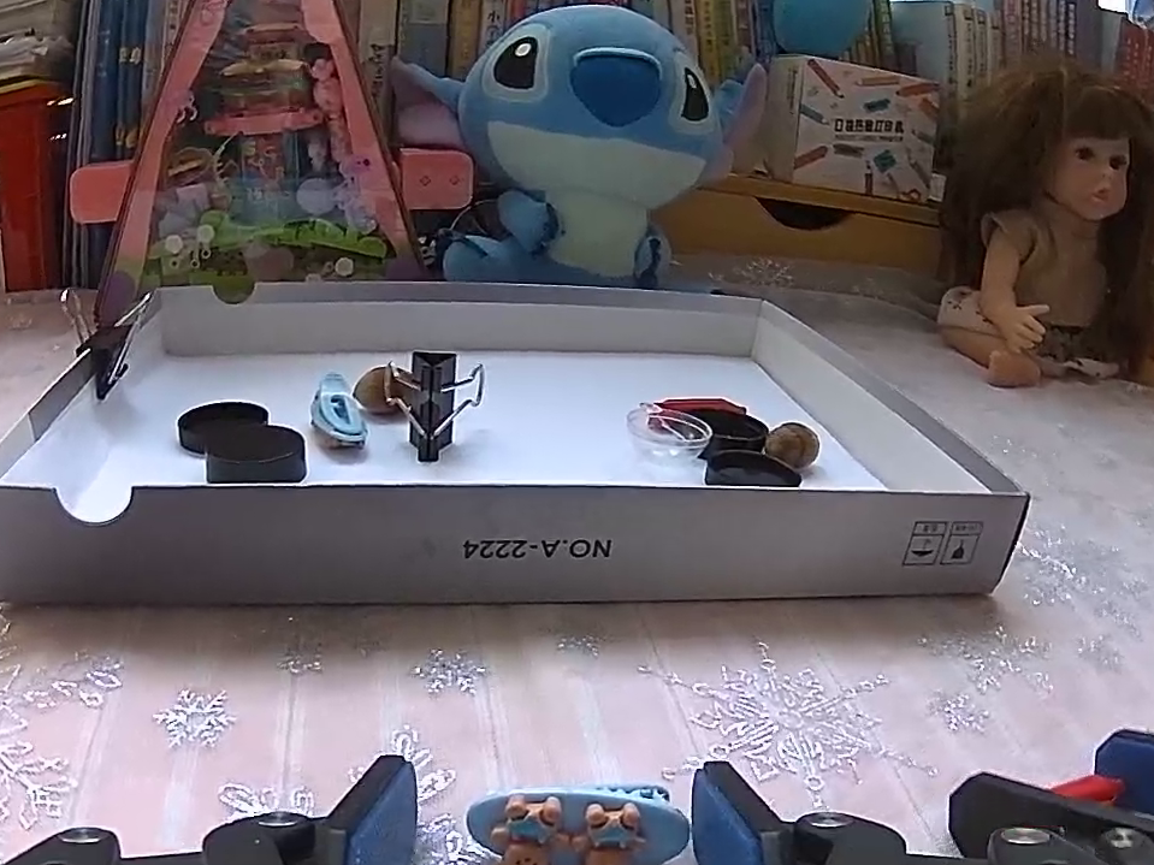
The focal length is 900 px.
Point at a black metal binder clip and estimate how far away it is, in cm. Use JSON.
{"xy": [430, 383], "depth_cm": 29.1}
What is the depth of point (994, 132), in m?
0.492
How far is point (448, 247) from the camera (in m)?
0.459
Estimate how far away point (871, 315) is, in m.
0.572
